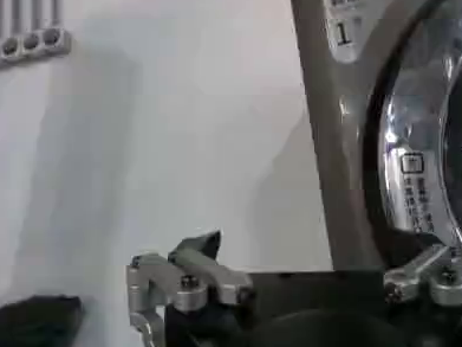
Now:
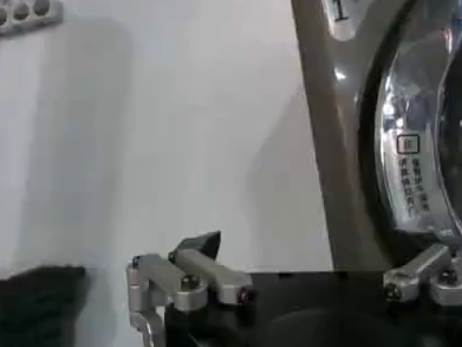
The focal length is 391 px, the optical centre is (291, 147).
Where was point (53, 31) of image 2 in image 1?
[61, 60]
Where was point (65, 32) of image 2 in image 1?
[73, 61]
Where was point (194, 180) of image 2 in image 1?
[195, 208]
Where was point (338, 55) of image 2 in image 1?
[341, 77]
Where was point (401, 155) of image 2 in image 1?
[405, 175]
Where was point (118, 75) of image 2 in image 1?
[123, 103]
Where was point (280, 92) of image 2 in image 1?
[282, 121]
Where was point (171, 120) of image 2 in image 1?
[174, 147]
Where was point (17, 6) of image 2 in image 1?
[27, 36]
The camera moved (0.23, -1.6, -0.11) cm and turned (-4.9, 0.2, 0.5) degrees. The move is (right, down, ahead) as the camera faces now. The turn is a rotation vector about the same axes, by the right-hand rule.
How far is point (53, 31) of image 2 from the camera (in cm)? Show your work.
Match in image 1: (61, 60)
Lens distortion: small
With the camera's turn undone = (61, 60) rotated by (4.9, -0.2, -0.5) degrees = (53, 26)
Shift in y = 26 − 31 = -5 px, too small to triangulate
Depth ≈ 148.5 cm
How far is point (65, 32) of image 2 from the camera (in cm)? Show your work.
Match in image 1: (73, 61)
Lens distortion: small
With the camera's turn undone = (73, 61) rotated by (4.9, -0.2, -0.5) degrees = (65, 27)
Shift in y = 27 − 32 = -5 px, too small to triangulate
Depth ≈ 147.4 cm
